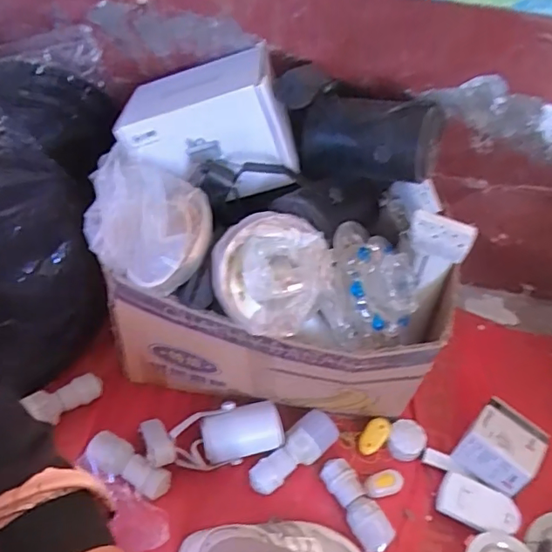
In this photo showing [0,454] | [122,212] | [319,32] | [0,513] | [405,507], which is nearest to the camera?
[0,513]

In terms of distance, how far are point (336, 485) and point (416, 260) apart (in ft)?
1.126

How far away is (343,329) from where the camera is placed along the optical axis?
60.3 centimetres

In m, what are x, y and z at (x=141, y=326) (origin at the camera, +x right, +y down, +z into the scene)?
(-0.182, 0.069, 0.708)

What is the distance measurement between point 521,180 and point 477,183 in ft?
0.200

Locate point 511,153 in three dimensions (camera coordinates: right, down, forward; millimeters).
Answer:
(335, -175, 745)

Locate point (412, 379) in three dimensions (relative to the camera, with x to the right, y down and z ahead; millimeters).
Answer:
(180, 138, 696)

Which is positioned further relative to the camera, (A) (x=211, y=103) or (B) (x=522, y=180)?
(B) (x=522, y=180)

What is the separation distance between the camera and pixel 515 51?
0.633 metres

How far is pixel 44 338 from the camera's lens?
79.3 centimetres

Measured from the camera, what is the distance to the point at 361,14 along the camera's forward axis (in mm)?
629

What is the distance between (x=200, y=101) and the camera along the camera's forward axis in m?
0.626

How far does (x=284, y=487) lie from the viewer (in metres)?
0.765

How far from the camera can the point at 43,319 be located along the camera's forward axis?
78.4 cm

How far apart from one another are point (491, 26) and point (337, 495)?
639 mm

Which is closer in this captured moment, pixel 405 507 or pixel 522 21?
pixel 522 21

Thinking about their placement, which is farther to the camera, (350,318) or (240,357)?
(240,357)

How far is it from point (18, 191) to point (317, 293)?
0.438 meters

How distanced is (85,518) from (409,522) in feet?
1.972

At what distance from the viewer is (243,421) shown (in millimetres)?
767

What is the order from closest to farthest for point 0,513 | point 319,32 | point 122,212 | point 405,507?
point 0,513 < point 122,212 < point 319,32 < point 405,507

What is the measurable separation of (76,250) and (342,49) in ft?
1.561

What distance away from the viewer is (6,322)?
764 millimetres
